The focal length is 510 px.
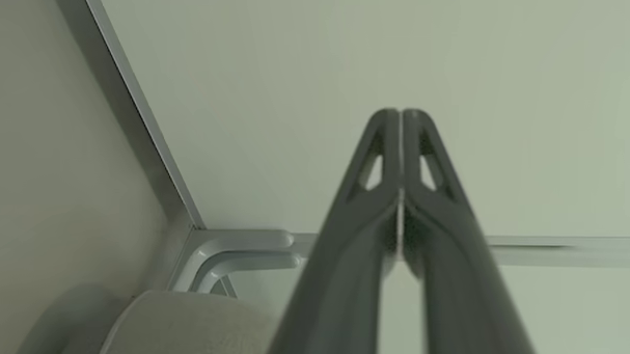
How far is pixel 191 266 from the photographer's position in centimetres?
95.7

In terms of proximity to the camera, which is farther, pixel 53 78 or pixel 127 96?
pixel 127 96

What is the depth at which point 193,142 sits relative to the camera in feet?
2.650

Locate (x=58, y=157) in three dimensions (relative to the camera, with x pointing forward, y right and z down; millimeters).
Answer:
(726, -338, -30)

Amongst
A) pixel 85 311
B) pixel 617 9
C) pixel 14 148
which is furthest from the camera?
pixel 85 311

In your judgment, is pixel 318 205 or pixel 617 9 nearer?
pixel 617 9

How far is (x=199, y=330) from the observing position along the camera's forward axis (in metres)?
0.673

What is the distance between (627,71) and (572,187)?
213 millimetres

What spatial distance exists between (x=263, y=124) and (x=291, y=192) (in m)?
0.146

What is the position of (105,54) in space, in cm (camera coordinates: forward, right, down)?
(79.9, -31.7, -18.9)

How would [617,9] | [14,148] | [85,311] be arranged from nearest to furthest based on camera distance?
[617,9] < [14,148] < [85,311]

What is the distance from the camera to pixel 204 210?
92.3cm

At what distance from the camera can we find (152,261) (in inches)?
37.88

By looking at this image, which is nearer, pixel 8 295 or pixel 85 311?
pixel 8 295

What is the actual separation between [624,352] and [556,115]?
2.081 feet

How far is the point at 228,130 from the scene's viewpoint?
774 millimetres

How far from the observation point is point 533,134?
0.661 metres

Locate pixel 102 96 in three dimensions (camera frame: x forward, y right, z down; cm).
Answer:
(80.0, -31.7, -12.5)

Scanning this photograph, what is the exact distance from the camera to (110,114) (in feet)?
2.698

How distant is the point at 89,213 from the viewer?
0.797 meters

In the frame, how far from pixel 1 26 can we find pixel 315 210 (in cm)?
50.2

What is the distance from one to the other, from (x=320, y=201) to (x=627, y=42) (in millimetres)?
512

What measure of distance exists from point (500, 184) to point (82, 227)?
23.94 inches
